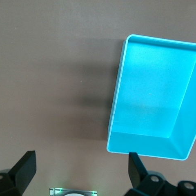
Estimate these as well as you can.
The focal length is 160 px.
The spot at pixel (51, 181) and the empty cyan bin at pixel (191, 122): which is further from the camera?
The spot at pixel (51, 181) is deeper.
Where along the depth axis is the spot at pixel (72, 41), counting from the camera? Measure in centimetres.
45 cm.
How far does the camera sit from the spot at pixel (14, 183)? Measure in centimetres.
11 cm or so.
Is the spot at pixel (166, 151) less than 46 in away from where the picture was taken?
Yes
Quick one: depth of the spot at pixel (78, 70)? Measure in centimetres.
Looks like 48 cm.
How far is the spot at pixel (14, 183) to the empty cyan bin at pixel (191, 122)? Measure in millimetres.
They're about 474 mm apart.
